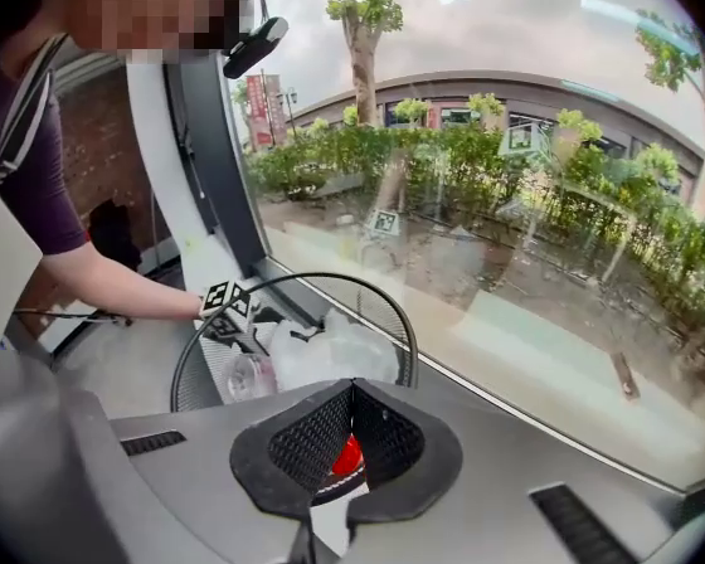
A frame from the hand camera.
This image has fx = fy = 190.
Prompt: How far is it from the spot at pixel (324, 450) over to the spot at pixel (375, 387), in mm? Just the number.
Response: 41

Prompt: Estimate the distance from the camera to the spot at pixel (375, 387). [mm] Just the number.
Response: 91

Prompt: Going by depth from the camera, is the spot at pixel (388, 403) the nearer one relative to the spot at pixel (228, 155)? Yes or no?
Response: Yes.

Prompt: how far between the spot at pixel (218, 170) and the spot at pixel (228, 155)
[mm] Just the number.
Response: 53

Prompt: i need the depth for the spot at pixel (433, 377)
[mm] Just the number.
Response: 303

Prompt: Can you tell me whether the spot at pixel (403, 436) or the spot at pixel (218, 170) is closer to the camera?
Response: spot at pixel (403, 436)

